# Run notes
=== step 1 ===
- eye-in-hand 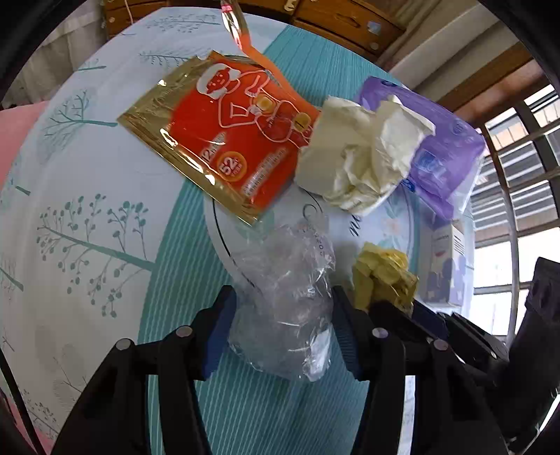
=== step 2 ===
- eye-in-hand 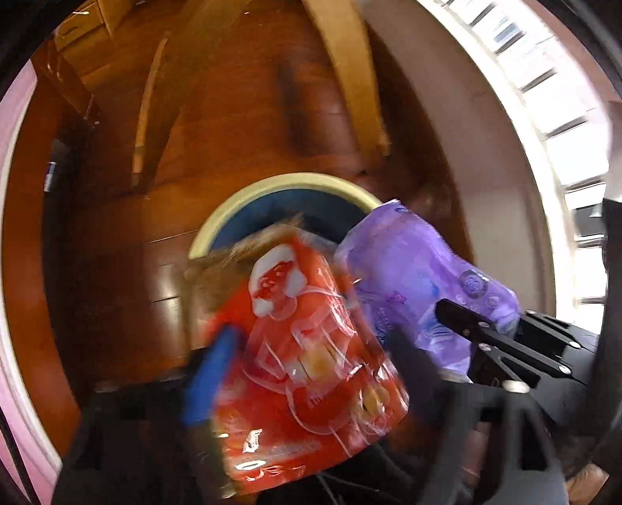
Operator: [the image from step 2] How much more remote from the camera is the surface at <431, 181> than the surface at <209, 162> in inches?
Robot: 4.5 inches
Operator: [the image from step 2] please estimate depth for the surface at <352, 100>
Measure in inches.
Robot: 9.5 inches
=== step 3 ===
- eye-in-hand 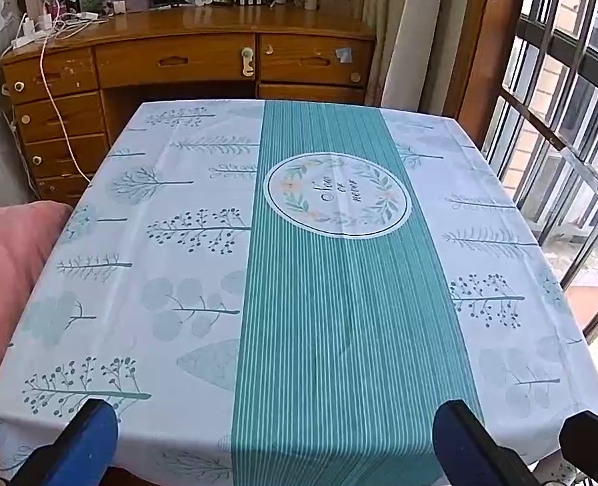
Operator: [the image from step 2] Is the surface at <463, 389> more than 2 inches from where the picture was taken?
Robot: yes
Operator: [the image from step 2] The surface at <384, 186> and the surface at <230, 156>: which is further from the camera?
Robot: the surface at <384, 186>
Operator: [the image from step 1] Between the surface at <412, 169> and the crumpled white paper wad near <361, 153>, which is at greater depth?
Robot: the surface at <412, 169>
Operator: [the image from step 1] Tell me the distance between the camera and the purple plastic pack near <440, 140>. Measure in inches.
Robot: 5.6 inches
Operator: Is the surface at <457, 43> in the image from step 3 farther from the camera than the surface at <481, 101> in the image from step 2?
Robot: yes
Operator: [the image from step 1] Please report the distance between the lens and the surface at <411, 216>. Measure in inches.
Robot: 7.7 inches
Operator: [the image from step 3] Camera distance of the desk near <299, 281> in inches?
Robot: 17.0 inches
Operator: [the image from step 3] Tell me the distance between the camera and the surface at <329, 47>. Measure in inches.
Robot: 43.0 inches
